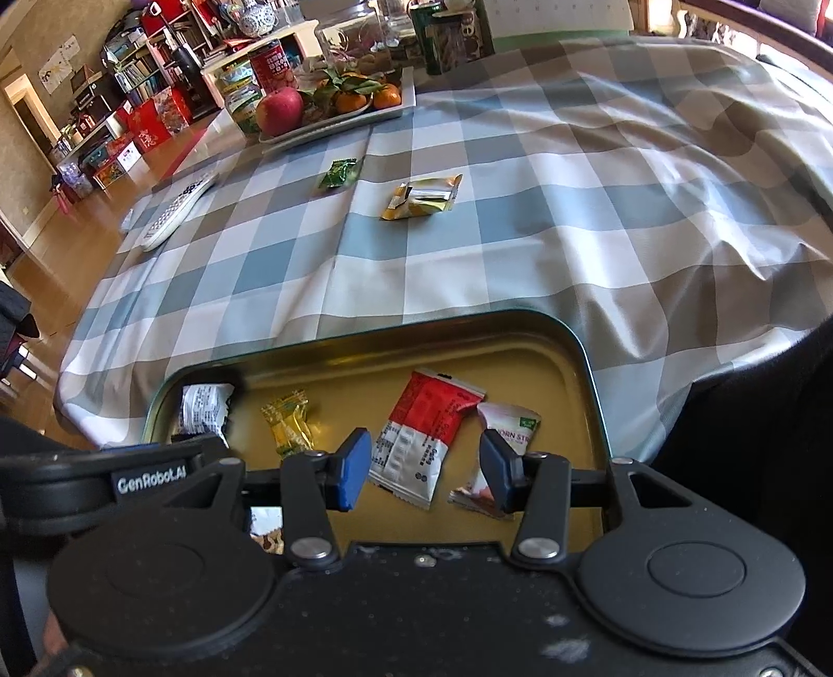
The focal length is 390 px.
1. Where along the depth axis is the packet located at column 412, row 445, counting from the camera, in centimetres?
20.9
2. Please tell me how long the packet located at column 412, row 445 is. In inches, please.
3.0
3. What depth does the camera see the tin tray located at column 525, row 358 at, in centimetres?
22.8
